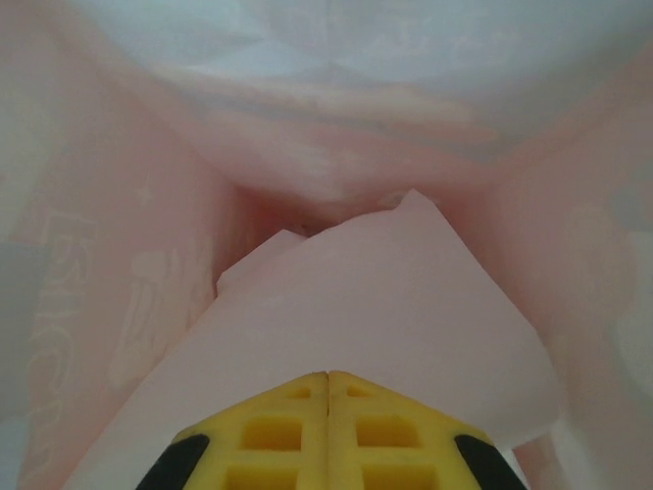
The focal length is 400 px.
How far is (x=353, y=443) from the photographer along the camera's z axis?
2.46 inches

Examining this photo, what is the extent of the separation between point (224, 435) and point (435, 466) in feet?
0.108

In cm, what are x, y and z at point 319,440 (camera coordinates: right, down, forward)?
(-0.2, 3.2, 6.3)

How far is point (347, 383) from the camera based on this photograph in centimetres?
8.3

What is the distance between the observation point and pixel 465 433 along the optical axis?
0.065 m

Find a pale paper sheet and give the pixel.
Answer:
(388,296)

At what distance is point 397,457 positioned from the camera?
0.059 metres

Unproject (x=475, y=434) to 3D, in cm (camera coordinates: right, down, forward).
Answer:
(2.4, 3.2, 6.5)

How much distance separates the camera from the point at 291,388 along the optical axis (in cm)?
8.1

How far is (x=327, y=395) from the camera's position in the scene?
78 millimetres

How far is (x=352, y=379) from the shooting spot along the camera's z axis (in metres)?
0.085

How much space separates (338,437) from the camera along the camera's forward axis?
0.064 metres
